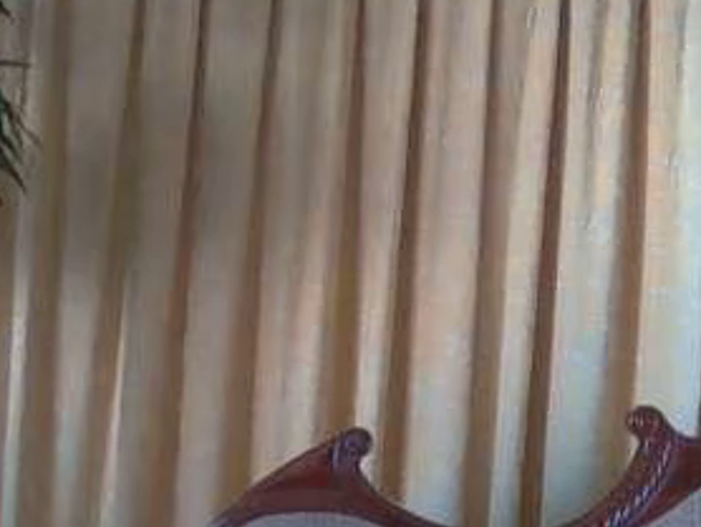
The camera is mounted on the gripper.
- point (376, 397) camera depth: 7.9 feet
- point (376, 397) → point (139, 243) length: 2.3 feet
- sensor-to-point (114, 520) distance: 8.0 feet
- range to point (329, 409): 7.9 feet
